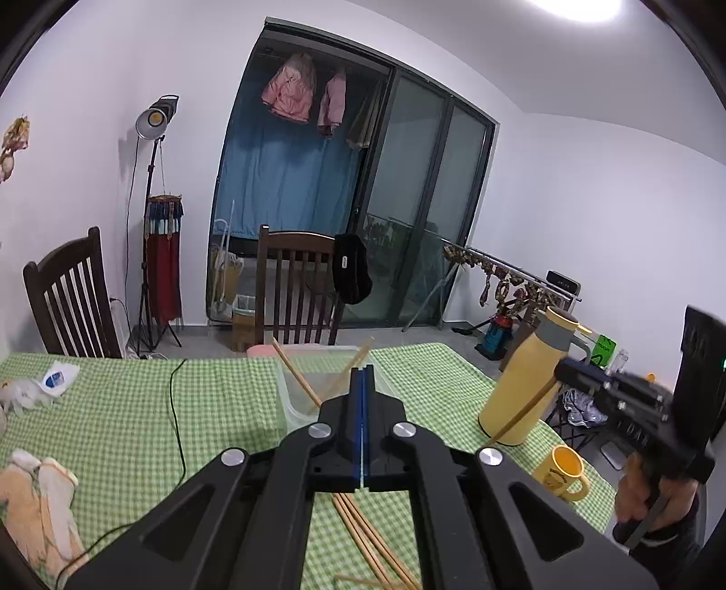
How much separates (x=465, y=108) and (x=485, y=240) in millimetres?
1419

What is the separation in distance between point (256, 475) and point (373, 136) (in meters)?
2.288

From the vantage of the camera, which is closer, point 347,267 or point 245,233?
point 347,267

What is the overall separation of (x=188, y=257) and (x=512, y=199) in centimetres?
305.6

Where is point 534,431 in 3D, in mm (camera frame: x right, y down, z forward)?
(449, 323, 562)

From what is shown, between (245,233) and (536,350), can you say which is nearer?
(536,350)

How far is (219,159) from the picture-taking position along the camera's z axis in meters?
1.378

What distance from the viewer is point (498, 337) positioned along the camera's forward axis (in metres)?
2.568

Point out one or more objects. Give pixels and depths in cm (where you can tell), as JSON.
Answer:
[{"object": "black cable", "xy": [176, 422]}, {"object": "clear plastic tub", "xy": [295, 390]}, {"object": "yellow thermos jug", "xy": [527, 386], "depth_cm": 47.8}, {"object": "yellow mug", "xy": [561, 472]}]

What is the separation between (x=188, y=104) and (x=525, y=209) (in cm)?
305.4

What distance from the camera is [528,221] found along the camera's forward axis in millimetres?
2417

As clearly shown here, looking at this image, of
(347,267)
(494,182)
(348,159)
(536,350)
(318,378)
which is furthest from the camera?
(348,159)

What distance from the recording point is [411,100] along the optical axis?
181.8 cm

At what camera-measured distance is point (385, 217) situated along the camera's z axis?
7.485 ft

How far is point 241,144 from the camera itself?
7.681 ft

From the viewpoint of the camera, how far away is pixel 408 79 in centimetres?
170.5

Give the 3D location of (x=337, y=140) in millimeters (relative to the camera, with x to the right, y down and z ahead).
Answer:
(-242, -1807, 2659)

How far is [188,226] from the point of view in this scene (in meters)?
1.421
